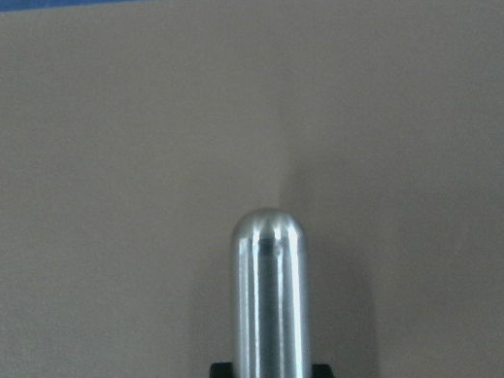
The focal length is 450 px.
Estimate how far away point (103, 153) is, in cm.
17.4
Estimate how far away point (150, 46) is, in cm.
17.2
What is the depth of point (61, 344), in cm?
17.7
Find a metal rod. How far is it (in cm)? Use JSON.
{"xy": [272, 338], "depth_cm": 15.1}
